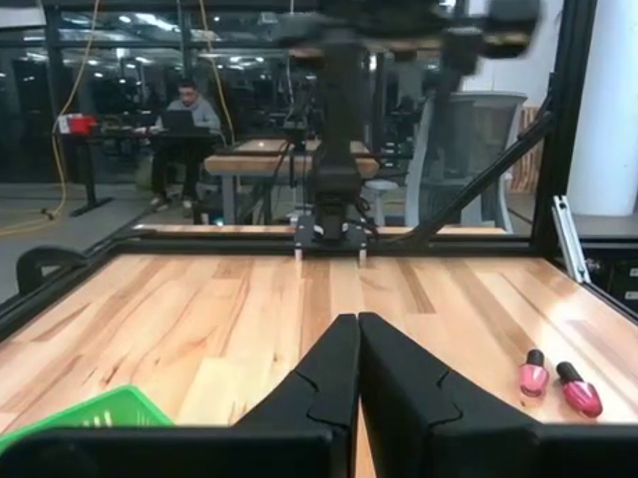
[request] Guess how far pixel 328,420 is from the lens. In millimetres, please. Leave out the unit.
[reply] 59
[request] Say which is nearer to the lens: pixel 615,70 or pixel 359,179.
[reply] pixel 359,179
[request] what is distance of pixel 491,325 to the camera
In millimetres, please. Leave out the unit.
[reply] 534
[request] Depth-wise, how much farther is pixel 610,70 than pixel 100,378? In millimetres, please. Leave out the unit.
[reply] 2937
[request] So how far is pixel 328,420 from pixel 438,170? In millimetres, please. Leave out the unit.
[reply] 1816
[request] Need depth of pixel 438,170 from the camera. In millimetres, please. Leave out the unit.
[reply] 1787
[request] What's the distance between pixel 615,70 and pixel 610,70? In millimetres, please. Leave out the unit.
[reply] 28
